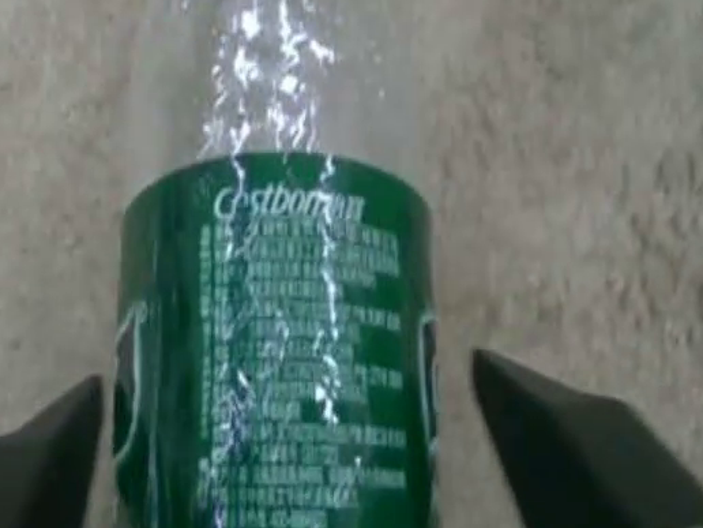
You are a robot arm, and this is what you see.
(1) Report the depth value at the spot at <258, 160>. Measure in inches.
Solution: 4.6
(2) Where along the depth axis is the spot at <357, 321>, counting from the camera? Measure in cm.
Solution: 11.4
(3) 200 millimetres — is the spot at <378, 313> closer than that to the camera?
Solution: yes
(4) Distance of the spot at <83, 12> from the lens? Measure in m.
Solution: 0.164
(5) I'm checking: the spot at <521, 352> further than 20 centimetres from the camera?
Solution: no
